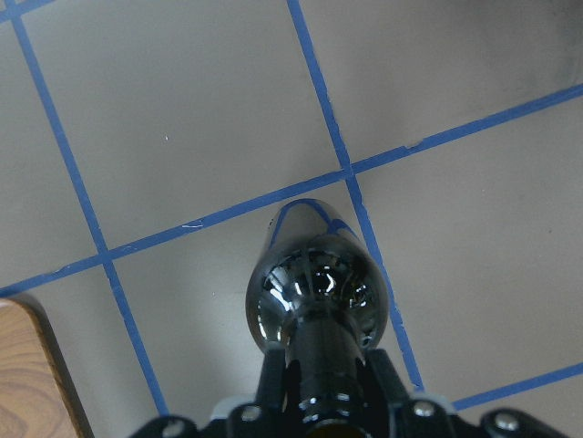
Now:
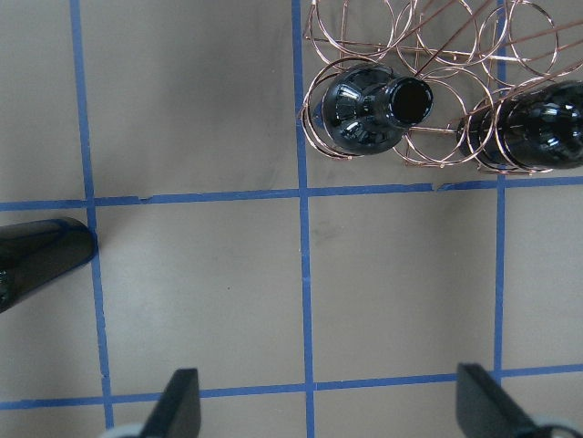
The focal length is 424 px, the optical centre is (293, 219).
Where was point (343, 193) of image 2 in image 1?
out of view
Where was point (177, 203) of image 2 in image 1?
[456, 139]
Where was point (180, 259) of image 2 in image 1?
[478, 211]
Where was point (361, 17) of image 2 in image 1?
out of view
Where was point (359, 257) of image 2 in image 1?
out of view
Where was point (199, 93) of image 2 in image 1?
out of view
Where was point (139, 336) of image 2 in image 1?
[449, 323]
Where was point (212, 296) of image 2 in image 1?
[531, 247]
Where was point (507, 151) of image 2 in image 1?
out of view
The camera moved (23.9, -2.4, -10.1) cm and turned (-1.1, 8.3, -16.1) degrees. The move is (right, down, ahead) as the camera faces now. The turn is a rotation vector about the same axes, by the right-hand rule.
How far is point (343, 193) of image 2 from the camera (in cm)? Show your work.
Match in image 1: out of view, so can't triangulate
Estimated depth ≈ 50.1 cm
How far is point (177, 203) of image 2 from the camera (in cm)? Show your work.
Match in image 1: (456, 139)
Lens distortion: small
Without the rotation = (456, 139) rotated by (1.1, -8.3, 16.1) degrees = (406, 173)
Parallax in x = 406 − 177 = 229 px
Pixels from centre = 406 − 293 = 113 px
Depth = (focal length × move right − pixels from centre × move ahead) ÷ parallax = (424 × 23.9 − 113 × (-10.1)) ÷ 229 = (10133.6 − (-1141.3)) ÷ 229 = 11274.9 ÷ 229 = 49.2 cm
